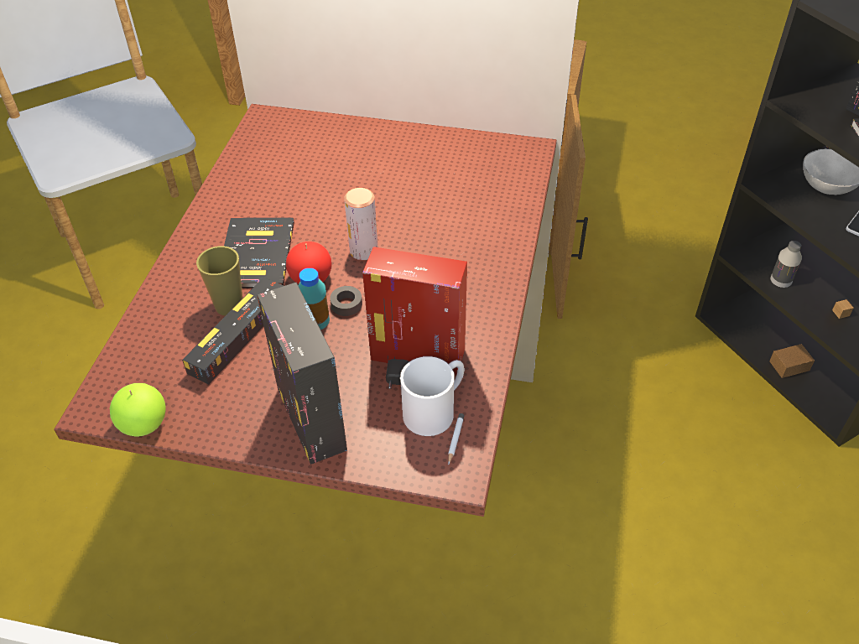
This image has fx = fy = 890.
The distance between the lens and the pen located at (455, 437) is 1.36 metres.
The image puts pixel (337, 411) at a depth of 1.28 metres.
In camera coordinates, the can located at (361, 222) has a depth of 1.57 metres.
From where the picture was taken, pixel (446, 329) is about 1.38 metres away.
